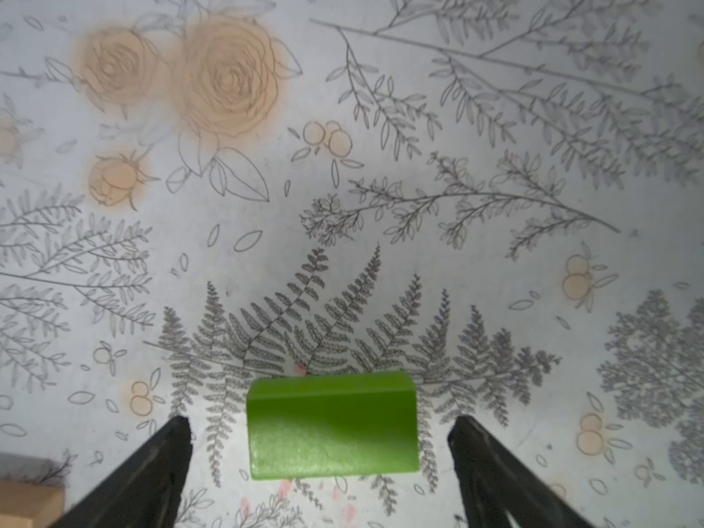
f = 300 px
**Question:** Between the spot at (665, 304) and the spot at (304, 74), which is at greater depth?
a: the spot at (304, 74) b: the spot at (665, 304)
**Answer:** b

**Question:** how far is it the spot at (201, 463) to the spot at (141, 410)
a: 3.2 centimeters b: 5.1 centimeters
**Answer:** a

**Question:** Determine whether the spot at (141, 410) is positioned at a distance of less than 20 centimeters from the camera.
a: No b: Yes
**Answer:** b

